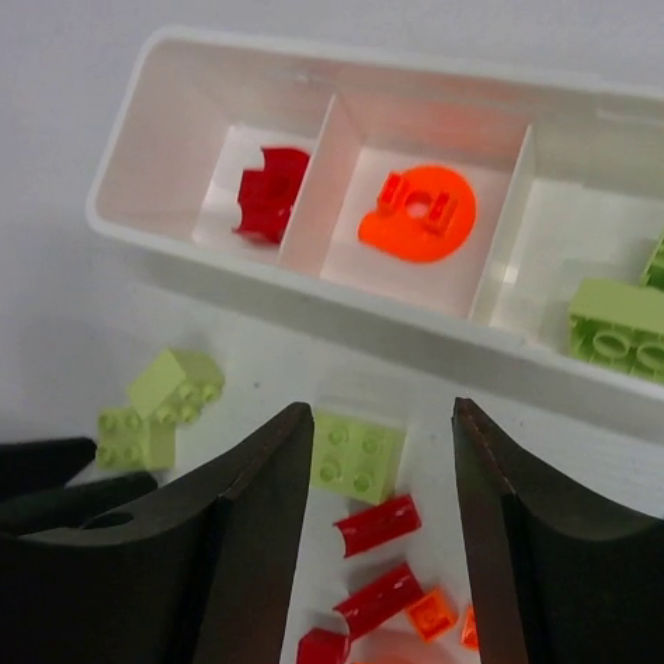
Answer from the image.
With y growing downward, would a filter keeping objects whose y is greater than the y of the small red lego near (393, 518) keep the pale green brick near (171, 392)? No.
From the camera's perspective, should a hand pushing the pale green brick near (171, 392) sideways toward the gripper start on its left or right side? Left.
For someone opposite the camera, to bring the pale green brick near (171, 392) closer to the small red lego near (393, 518), should I say move it to your right or left? Left.
If the image is revealed gradually from the bottom up, which of the small red lego near (393, 518) or the pale green brick near (171, 392) appears last? The pale green brick.
